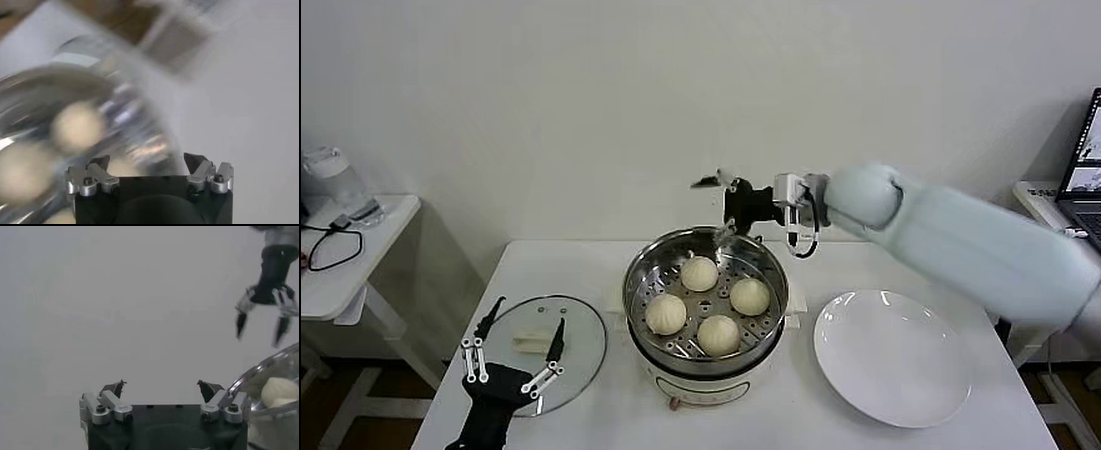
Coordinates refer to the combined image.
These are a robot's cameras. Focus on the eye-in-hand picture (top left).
Query: Need depth of the steamer at <44, 109> from the camera.
Result: 30.0cm
Query: Checking: how far is the point at <262, 75> from my camera right now?
Result: 62.1cm
Query: Guess how far the point at <244, 27> is from the lens.
Result: 73.1cm
Query: Of the two, the point at <176, 127> and the point at <68, 157>, which one is farther back?
Result: The point at <176, 127>
Query: If I'm looking through this camera, how far away is the point at <229, 34>?
Result: 76.6cm
Query: Tell me the distance from the camera to the point at <99, 207>.
Result: 13.1cm
Query: Distance of the point at <99, 207> relative to the steamer at <44, 109>?
Result: 22.2cm
